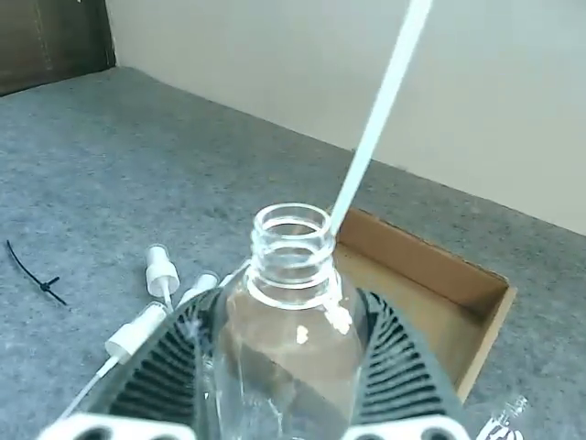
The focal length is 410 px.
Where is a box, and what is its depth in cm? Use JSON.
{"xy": [458, 285], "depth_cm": 31.8}
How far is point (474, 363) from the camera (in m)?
0.24
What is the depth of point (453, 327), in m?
0.31
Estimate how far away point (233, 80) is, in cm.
57.8
